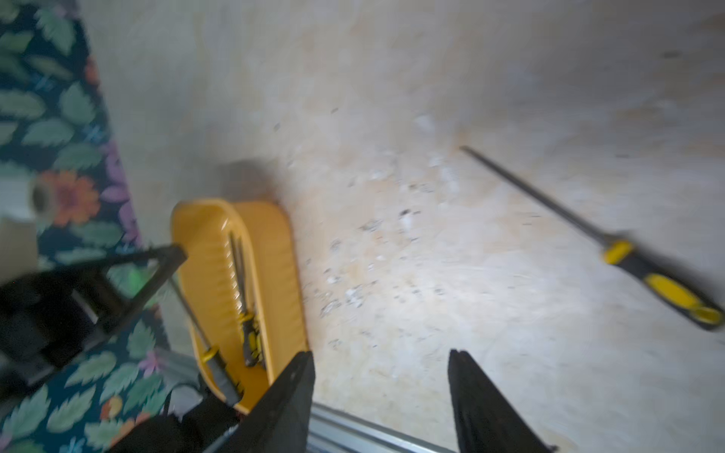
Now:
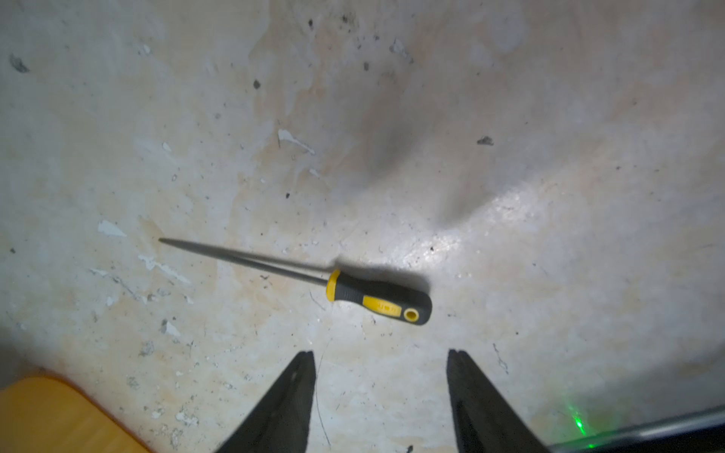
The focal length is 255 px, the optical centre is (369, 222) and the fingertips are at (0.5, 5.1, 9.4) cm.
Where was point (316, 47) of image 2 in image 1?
out of view
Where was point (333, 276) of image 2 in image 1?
[625, 243]
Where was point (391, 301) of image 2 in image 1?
[689, 291]
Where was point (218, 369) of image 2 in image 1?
[419, 271]
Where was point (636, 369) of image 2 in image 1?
out of view
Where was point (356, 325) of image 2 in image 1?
[597, 299]
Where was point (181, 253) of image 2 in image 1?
[470, 164]
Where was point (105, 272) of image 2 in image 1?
[391, 153]
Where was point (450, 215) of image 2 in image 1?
out of view
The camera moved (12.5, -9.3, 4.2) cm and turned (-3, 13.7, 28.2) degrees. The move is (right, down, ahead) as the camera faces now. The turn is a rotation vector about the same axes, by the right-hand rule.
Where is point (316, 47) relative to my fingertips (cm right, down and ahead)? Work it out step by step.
Same point in image 1: out of view, so can't triangulate
Estimated depth ≈ 11.5 cm
Right of the camera ≈ -2.4 cm
Down from the camera ≈ -7.4 cm
From the fingertips = (right, down, depth) - fingertips = (-2.4, -7.4, 11.5) - (0.5, 5.1, 9.4) = (-2.9, -12.5, 2.1) cm
Is that point where the fingertips would close? no
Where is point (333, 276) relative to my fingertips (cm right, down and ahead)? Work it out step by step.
Same point in image 1: (625, 243)
Lens distortion: small
Corrected for the turn = (625, 243) rotated by (3, -13.7, -28.2) degrees = (509, 138)
Shift in x = 509 - 333 = 176 px
Pixels from centre = 509 - 369 = 140 px
Depth = (focal length · move right - pixels from centre · move ahead) / shift = (255 · 12.5 - 140 · 4.2) / 176 = (3187.5 - 588) / 176 = 2599.5 / 176 = 14.8 cm
Right of the camera ≈ -2.1 cm
Down from the camera ≈ 2.9 cm
From the fingertips = (right, down, depth) - fingertips = (-2.1, 2.9, 14.8) - (0.5, 5.1, 9.4) = (-2.6, -2.2, 5.4) cm
Is that point where the fingertips would close? no
